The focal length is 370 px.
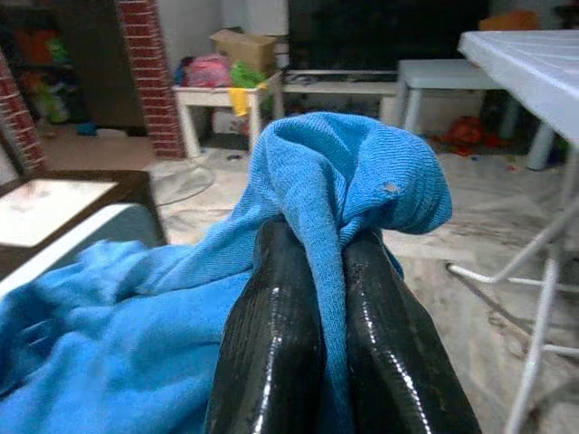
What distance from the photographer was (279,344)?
5.6cm

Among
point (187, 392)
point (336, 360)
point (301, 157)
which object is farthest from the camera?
point (187, 392)

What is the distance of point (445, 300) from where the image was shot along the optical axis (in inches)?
43.85

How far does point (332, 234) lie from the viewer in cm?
7.0

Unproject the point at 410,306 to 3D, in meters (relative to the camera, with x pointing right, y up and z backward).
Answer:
(0.020, -0.015, -0.061)

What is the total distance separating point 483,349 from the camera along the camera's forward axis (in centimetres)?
97.4

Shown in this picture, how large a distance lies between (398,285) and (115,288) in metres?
0.13

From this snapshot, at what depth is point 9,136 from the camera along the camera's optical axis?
0.99 m

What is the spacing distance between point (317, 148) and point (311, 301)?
0.143ft

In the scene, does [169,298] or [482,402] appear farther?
[482,402]

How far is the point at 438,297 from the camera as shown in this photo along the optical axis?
44.28 inches

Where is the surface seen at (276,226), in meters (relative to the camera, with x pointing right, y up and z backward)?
(-0.004, -0.002, -0.082)

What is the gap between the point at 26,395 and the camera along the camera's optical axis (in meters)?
0.14

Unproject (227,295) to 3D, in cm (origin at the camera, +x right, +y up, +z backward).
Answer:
(-1.9, -2.3, -10.9)

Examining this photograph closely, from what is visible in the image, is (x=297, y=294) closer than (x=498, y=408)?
Yes

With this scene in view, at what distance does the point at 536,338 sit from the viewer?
0.82 metres

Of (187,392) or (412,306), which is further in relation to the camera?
(187,392)

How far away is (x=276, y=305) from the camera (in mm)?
60

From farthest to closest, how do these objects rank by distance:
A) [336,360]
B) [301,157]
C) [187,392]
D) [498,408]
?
[498,408], [187,392], [301,157], [336,360]

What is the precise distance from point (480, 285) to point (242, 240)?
4.063 ft

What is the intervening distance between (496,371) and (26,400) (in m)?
1.05

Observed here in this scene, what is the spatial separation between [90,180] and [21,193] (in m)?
0.17

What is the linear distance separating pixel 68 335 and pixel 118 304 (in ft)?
0.09
